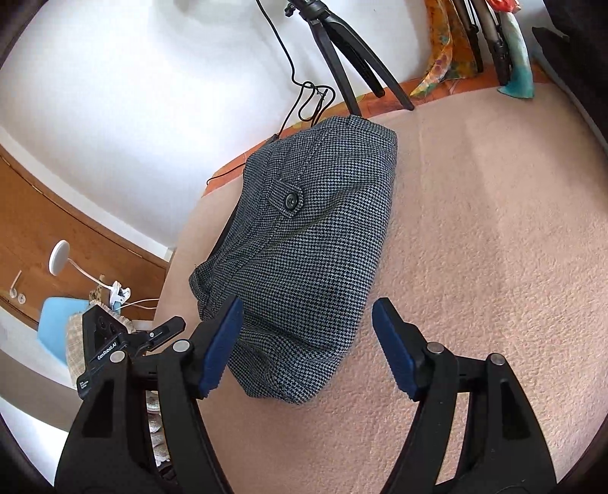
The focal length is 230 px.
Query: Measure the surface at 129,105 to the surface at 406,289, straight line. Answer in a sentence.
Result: They're about 703 mm apart.
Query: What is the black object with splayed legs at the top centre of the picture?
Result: It is a tripod.
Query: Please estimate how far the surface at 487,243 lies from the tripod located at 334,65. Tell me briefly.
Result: Looks like 241 mm.
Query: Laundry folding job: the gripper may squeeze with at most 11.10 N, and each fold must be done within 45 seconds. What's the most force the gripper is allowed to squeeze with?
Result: The gripper may squeeze with at most 11.10 N.
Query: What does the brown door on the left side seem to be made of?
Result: It seems to be made of wood.
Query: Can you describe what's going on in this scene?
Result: A dark houndstooth garment with a buttoned tab lies folded on a light pinkish-beige textured cover, between the open jaws of a gripper. Behind it are a white wall, black tripod legs, a loose black cable and some colourful fabric. A brown wooden door and a light blue object can be seen off to the left.
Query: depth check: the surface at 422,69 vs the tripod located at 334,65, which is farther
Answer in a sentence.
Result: That would be the surface at 422,69.
